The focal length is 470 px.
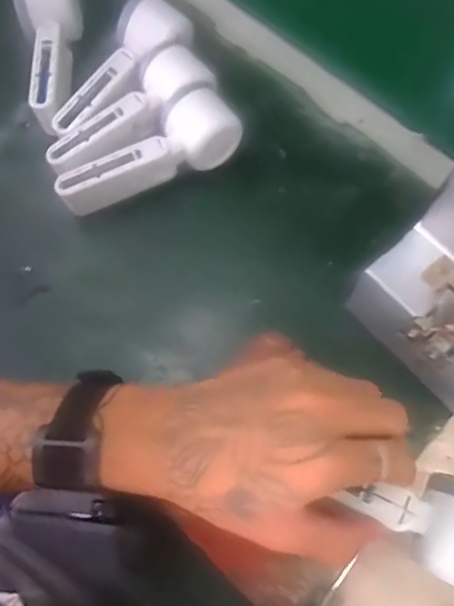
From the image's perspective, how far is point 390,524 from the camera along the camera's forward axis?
0.256m

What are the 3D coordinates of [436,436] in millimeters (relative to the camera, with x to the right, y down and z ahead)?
(160, 102, 356)

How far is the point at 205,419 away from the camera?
241 mm

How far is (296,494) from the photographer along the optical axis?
22.2 centimetres

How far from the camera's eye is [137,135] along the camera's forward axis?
42.4 centimetres

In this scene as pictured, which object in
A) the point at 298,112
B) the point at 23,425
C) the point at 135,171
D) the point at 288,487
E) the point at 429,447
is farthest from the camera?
the point at 298,112

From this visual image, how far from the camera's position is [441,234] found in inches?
12.79

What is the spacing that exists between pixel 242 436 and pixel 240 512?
0.121 feet

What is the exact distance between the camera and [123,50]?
16.84 inches

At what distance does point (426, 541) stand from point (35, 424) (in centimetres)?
22.3

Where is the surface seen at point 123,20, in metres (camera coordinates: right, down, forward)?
(-0.095, -0.260, 0.432)

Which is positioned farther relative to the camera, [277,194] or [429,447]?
[277,194]

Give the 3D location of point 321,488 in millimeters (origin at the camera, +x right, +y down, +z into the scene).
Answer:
(45, 87, 221)

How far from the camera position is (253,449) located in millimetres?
223

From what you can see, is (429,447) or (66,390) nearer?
(66,390)

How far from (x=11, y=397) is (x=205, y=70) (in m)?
0.331

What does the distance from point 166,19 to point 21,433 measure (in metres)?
0.382

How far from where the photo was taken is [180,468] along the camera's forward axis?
233 mm

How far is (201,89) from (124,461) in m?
0.311

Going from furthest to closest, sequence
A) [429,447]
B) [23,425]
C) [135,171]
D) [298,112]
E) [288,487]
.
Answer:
[298,112] → [135,171] → [429,447] → [23,425] → [288,487]

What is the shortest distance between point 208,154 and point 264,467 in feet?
0.948

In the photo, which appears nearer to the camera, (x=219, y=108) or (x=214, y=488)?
(x=214, y=488)

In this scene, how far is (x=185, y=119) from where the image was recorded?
399 mm
